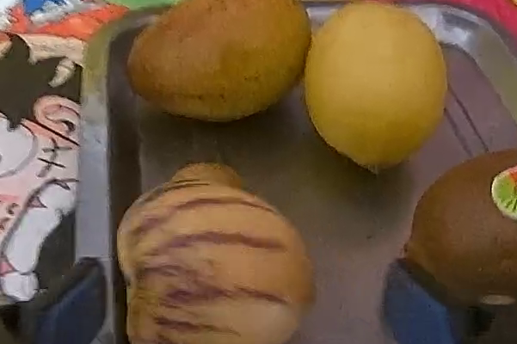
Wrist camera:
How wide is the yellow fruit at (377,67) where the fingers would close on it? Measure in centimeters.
5.2 centimeters
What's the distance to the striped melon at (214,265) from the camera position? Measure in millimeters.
143 millimeters
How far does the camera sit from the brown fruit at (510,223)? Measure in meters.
0.169 meters
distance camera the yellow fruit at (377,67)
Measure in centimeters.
21.9 centimeters
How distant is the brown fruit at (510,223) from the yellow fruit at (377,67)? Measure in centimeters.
7.5 centimeters
